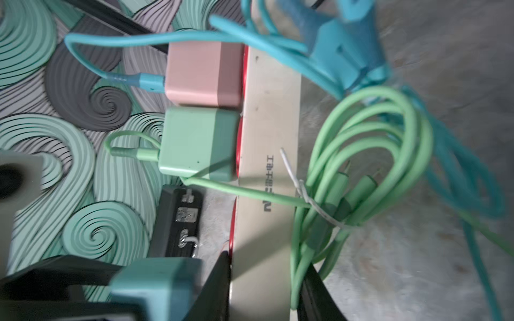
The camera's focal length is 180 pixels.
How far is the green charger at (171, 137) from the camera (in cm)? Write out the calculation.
Actual span ~ 3.7 cm
Edge pixels: (168, 174), (175, 106)
Apparent span = sqrt((175 - 168)**2 + (174 - 106)**2) = 68 px
Depth = focal length * actual span / apparent span = 180 * 3.7 / 68 = 9.8 cm
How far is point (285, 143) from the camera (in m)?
0.086
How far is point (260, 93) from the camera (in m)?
0.087
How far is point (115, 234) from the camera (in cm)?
49.0
